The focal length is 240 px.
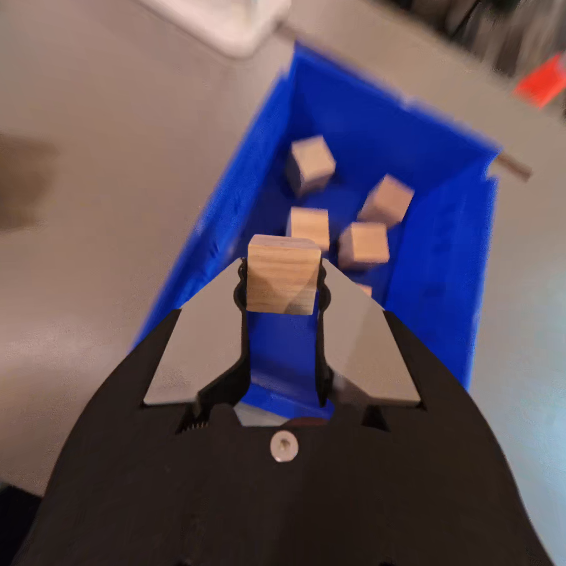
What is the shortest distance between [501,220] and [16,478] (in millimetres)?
602

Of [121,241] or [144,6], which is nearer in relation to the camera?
[121,241]

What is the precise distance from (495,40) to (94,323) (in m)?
2.906

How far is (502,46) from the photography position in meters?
1.721

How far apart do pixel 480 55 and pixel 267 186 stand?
244.7 cm

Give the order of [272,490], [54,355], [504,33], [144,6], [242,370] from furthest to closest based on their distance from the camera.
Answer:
[504,33] → [144,6] → [54,355] → [242,370] → [272,490]

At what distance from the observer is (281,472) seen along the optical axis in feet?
0.151

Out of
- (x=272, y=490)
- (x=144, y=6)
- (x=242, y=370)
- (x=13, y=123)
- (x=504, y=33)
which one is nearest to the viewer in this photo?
(x=272, y=490)

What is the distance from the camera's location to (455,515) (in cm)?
4.1

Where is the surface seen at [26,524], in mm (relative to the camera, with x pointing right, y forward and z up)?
(-207, 192, -195)

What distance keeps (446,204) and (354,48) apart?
0.299 meters

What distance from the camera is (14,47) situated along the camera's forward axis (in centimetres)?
26.2

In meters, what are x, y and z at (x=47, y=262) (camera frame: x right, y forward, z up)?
(-0.222, 0.224, 0.020)

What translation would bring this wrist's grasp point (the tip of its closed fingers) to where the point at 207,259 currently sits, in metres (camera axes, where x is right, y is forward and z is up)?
(-0.059, 0.033, 0.004)

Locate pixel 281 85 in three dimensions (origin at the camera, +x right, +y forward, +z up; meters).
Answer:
(-0.001, 0.201, 0.167)

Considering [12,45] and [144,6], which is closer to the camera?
[12,45]

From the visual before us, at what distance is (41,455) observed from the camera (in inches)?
7.69

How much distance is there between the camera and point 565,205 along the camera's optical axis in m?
0.373

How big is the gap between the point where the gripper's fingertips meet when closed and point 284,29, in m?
0.401

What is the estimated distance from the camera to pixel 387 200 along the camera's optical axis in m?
0.262

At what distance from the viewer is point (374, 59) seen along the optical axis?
364 millimetres

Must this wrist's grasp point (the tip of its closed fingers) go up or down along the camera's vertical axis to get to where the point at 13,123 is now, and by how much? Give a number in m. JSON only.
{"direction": "up", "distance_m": 0.150}

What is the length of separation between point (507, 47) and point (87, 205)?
2873 mm

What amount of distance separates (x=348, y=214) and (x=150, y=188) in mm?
229

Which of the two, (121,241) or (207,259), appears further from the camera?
(121,241)

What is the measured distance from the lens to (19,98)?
251mm

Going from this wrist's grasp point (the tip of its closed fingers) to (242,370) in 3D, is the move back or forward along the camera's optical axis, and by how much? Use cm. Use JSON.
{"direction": "back", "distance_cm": 8.0}
